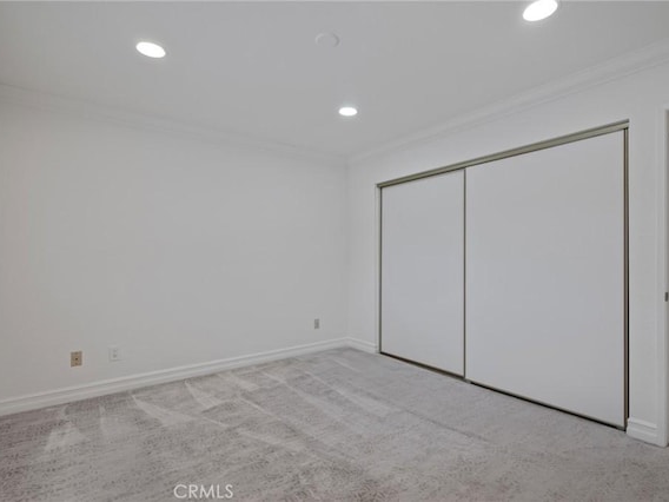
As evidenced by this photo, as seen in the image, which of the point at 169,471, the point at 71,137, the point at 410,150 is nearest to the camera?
the point at 169,471

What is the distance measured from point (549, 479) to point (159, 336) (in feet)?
10.5

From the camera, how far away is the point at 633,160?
7.69 feet

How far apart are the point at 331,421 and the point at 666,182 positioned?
267 cm

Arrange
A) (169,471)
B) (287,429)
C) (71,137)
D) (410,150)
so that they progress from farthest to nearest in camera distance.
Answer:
(410,150)
(71,137)
(287,429)
(169,471)

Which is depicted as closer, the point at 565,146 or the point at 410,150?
the point at 565,146

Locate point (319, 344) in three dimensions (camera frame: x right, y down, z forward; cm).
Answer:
(-18, 116, 453)

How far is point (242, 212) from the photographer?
13.0 ft

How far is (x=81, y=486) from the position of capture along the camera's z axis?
1.92m

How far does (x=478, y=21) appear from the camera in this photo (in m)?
2.00

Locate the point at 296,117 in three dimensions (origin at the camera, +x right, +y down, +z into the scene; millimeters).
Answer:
(-355, -1247, 3415)

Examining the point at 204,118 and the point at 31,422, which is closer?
the point at 31,422

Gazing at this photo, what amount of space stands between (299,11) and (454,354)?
3.09 m

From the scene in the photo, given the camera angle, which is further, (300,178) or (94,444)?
(300,178)

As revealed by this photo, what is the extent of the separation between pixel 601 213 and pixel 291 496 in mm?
2648

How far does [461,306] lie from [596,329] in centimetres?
113

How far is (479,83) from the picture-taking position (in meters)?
2.71

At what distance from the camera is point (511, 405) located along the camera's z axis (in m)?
2.85

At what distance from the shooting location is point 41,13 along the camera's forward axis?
78.1 inches

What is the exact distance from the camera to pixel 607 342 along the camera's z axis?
8.17ft

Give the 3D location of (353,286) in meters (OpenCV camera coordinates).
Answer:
(0.26, 0.47, 4.79)

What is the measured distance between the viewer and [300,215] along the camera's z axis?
4424 millimetres

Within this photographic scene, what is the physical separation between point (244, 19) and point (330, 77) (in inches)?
30.9
